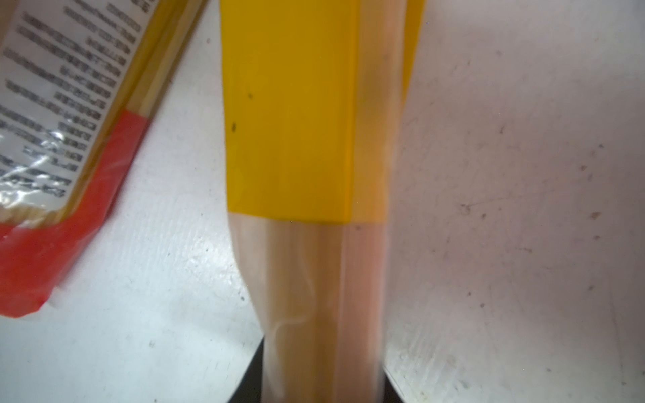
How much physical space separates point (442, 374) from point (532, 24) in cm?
15.1

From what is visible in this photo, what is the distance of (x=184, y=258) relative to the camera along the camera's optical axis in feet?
0.353

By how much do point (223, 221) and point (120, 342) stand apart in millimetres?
81

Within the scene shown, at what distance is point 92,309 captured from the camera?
0.372ft

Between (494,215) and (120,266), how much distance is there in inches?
6.96

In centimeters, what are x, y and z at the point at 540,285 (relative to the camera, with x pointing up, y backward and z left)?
(-3.6, -10.2, -10.5)

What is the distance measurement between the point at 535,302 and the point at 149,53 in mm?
194

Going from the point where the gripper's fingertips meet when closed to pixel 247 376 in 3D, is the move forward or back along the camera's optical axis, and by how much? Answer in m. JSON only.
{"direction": "back", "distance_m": 0.031}

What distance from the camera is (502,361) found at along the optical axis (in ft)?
0.347

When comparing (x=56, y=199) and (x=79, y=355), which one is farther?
(x=79, y=355)

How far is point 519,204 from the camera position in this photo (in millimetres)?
100

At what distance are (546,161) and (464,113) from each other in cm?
4.0

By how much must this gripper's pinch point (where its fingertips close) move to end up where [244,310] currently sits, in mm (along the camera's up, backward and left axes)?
(1, -14, 30)

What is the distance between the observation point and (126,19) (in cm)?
8.1

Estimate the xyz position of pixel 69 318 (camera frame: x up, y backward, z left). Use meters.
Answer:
(-0.056, -0.115, 0.123)

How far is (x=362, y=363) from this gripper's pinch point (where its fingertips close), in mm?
29

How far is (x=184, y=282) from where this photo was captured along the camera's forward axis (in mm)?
109

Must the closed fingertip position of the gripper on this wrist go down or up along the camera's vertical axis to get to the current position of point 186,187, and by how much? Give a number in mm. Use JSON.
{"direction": "up", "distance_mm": 56}

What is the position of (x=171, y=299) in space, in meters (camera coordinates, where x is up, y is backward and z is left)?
(-0.045, -0.110, 0.067)

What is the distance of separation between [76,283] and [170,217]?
0.198 ft

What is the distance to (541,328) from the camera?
0.104 m

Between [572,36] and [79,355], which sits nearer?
[572,36]

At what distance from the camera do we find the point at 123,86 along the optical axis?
0.088m

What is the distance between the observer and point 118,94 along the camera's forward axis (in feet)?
0.290
